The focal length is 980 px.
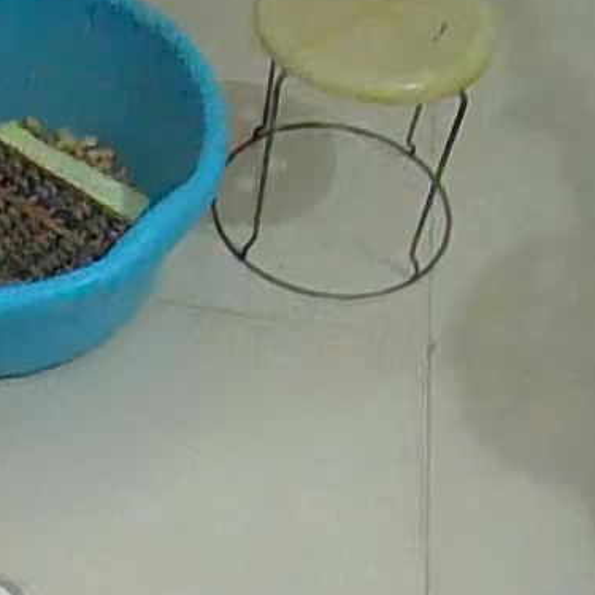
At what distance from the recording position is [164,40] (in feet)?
3.523

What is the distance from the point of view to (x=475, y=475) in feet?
3.172

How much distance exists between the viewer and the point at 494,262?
1.152 metres

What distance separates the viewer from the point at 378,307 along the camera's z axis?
3.560 feet

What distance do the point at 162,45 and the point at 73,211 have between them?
20.7 cm

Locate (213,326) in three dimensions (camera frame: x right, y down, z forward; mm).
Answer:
(-91, 31, 1052)

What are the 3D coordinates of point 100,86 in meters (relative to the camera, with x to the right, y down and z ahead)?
(-0.228, -0.244, 1.138)

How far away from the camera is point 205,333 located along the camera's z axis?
1044 millimetres

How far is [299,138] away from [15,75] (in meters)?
0.344

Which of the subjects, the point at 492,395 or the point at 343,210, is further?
the point at 343,210

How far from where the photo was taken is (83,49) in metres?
1.094

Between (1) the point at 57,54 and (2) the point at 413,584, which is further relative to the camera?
(1) the point at 57,54

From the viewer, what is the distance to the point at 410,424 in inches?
39.10

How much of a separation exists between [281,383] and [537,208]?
40.9cm

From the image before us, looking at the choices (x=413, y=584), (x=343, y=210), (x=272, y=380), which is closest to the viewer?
(x=413, y=584)

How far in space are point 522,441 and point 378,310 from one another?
0.677 feet

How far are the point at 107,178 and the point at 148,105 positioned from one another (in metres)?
0.114

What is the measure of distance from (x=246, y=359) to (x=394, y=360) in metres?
0.155

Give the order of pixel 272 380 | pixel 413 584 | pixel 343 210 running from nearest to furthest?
pixel 413 584 < pixel 272 380 < pixel 343 210

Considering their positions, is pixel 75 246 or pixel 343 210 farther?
pixel 343 210

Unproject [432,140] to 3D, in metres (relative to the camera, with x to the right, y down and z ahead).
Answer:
(0.159, -0.186, 1.215)

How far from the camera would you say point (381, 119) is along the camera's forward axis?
4.010ft

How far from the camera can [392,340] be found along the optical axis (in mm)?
1054
